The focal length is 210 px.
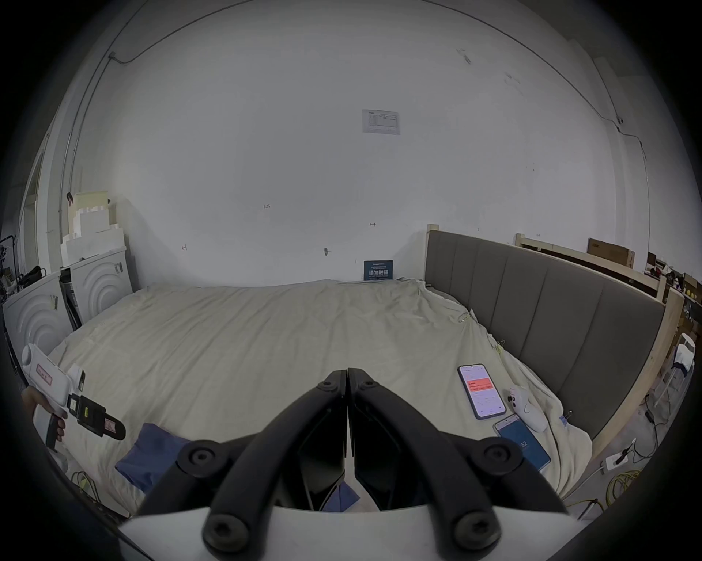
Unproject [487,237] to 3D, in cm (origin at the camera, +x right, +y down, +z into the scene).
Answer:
(95.6, -30.7, 124.1)

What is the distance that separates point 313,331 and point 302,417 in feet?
2.044

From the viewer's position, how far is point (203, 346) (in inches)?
21.21

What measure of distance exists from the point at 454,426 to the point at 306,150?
4.323 ft

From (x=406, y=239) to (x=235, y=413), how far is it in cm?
117.0

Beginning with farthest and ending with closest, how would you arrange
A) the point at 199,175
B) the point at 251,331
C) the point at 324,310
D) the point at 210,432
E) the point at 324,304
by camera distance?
1. the point at 199,175
2. the point at 324,304
3. the point at 324,310
4. the point at 251,331
5. the point at 210,432

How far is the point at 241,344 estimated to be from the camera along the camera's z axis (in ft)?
1.897

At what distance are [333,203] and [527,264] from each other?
97.6 cm

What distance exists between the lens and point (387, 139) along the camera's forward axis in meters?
1.018

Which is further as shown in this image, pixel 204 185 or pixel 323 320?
pixel 204 185

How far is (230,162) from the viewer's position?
0.971 meters

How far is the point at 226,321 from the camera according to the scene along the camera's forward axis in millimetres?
709

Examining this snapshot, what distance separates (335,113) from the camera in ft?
3.106

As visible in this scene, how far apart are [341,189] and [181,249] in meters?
1.131

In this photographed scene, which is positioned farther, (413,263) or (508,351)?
(413,263)

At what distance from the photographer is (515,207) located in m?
1.188

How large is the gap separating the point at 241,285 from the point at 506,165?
203.6 cm

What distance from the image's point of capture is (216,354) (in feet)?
1.674

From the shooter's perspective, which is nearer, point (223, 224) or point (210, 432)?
point (210, 432)

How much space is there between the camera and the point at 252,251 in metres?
1.148

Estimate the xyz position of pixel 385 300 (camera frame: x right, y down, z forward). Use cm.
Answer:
(15.2, 8.3, 89.7)

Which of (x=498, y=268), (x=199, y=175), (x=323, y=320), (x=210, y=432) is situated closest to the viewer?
(x=210, y=432)

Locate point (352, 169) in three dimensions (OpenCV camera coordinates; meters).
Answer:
(0.006, -0.630, 1.061)
